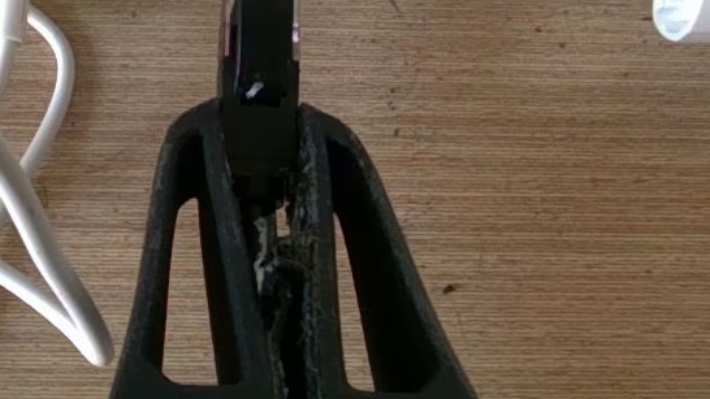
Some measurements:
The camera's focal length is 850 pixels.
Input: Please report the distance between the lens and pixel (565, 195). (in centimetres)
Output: About 16.1 centimetres.
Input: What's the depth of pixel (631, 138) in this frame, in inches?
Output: About 6.5 inches.
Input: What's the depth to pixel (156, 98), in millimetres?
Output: About 151 millimetres.
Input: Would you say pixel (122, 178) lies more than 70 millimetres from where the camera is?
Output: Yes.
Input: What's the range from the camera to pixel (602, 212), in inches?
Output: About 6.4 inches.
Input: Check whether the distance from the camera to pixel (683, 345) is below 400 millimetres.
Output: Yes.
